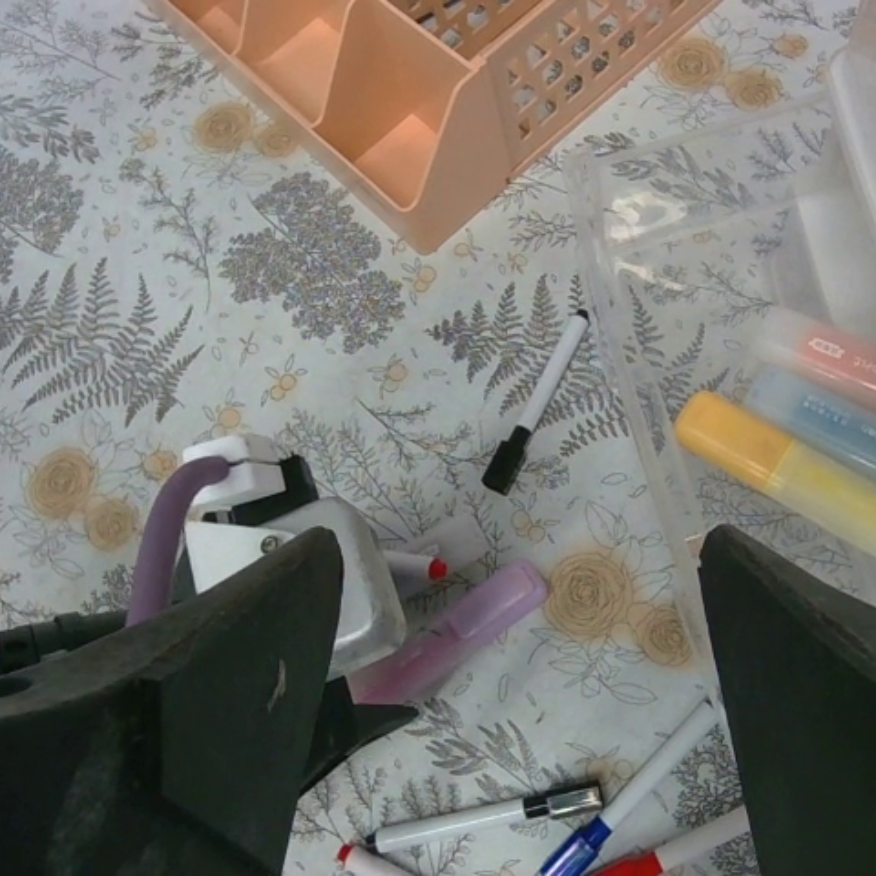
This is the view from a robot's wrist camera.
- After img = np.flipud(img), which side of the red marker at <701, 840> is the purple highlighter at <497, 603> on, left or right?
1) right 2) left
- 2)
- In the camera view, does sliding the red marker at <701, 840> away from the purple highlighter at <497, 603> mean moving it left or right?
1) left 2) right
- 2)
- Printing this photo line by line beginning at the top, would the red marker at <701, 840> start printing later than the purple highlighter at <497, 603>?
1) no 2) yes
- 2)
